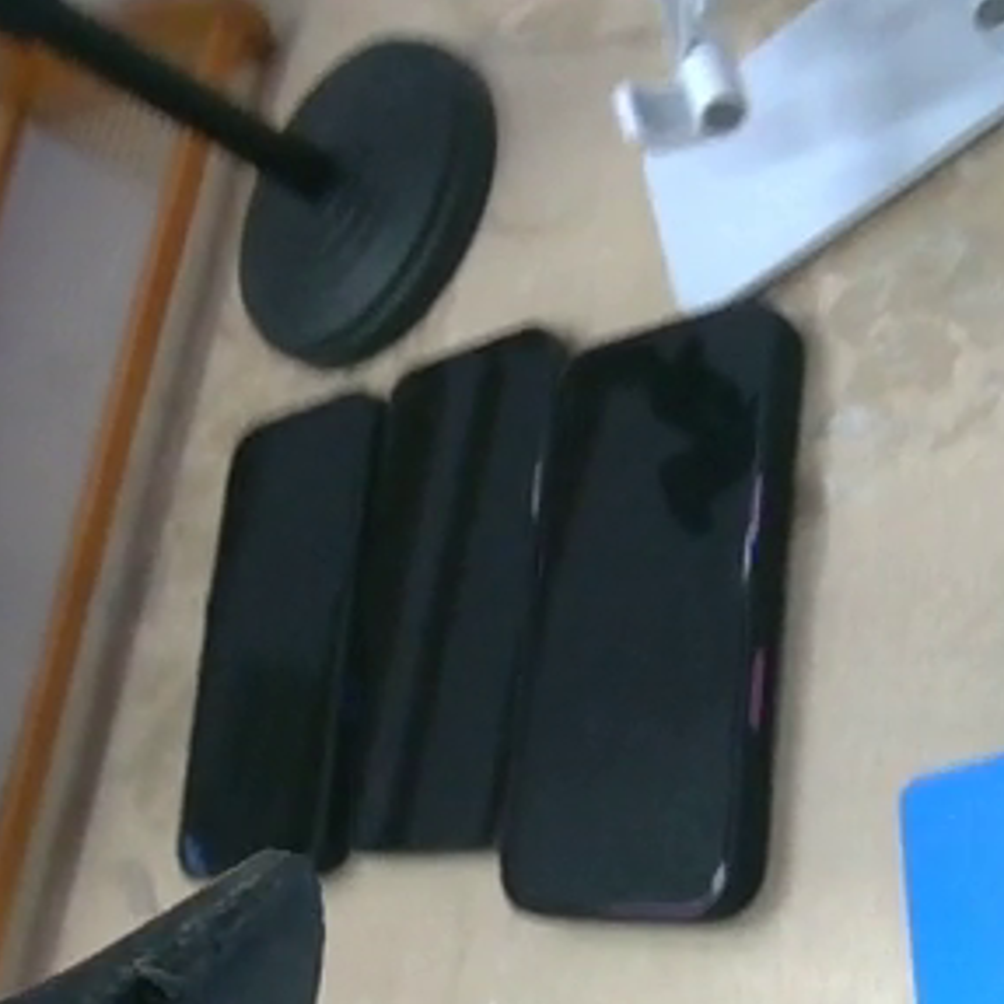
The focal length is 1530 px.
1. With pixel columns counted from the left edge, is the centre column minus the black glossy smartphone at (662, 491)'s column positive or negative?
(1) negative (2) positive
(1)
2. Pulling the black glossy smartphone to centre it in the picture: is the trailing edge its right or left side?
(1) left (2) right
(2)
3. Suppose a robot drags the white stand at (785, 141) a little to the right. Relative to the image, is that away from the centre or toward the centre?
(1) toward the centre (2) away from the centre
(2)
